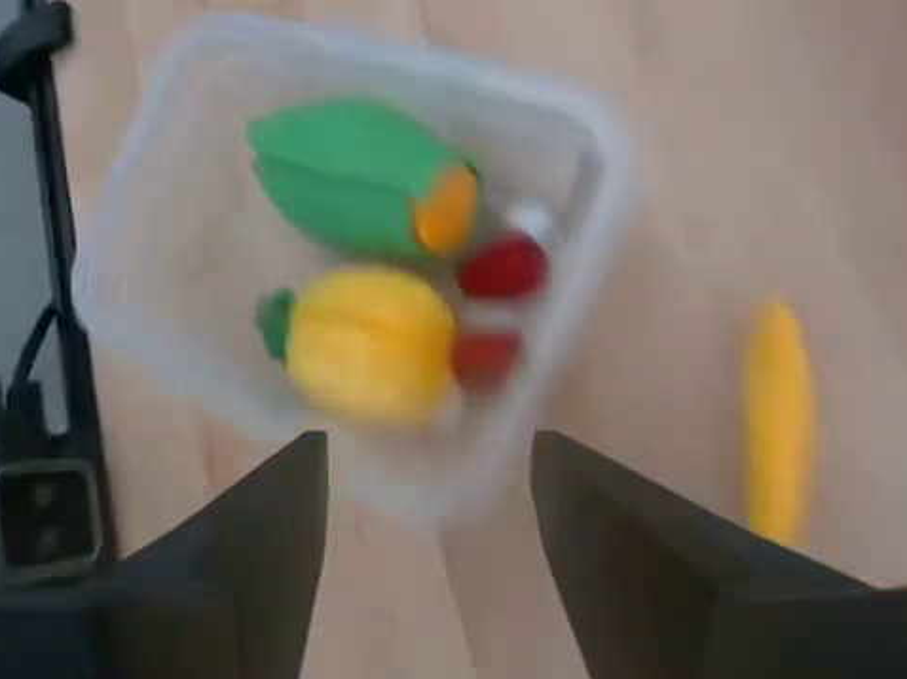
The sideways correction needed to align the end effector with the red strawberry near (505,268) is 2.8 centimetres right.
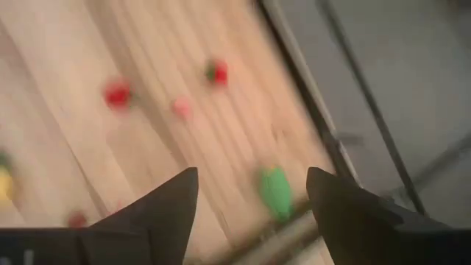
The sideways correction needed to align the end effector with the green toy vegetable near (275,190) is 6.5 centimetres right.
